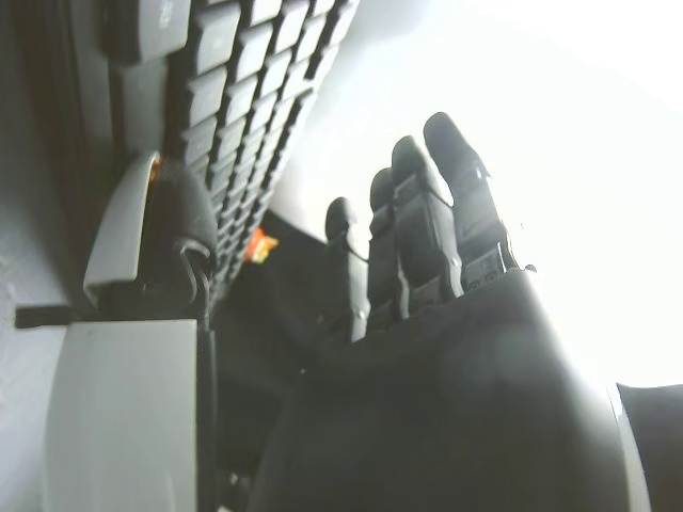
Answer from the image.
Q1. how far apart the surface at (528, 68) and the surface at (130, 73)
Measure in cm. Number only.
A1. 43.5

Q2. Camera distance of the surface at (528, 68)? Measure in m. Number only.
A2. 0.396

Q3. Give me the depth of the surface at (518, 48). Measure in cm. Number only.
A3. 38.7

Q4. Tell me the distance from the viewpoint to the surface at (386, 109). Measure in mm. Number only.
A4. 477

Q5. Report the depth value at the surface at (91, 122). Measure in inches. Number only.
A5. 3.5

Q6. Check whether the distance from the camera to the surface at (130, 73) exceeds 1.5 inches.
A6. Yes

